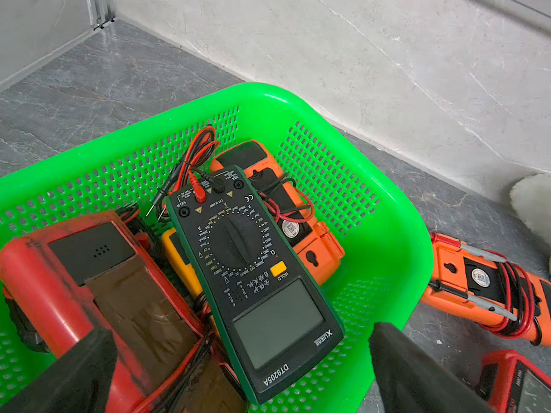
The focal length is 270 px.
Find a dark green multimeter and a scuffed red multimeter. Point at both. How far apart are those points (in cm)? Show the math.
Dark green multimeter: at (280, 326), depth ≈ 20.7 cm
Scuffed red multimeter: at (519, 390), depth ≈ 24.2 cm
Gap across the image ≈ 22.7 cm
Depth gap = 24.2 − 20.7 = 3.5 cm
Straight-line distance = √(gap across the image² + depth gap²) = √(22.7² + 3.5²) = 23.0 cm
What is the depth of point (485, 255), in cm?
33.8
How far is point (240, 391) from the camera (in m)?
0.204
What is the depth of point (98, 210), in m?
0.260
